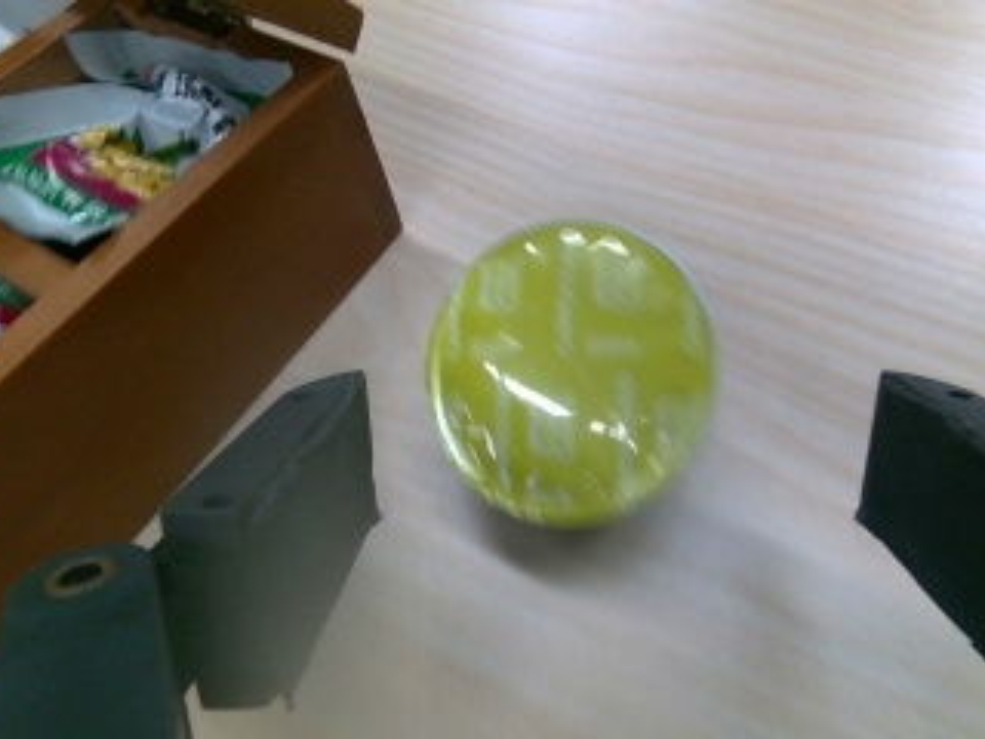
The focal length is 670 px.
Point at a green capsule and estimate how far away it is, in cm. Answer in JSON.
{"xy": [570, 374], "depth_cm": 11.1}
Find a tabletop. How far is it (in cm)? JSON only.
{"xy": [909, 170], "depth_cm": 17.8}
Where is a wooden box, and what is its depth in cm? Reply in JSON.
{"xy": [140, 371], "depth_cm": 12.3}
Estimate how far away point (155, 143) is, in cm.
13.6
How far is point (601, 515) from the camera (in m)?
0.112
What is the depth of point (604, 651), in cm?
12.7
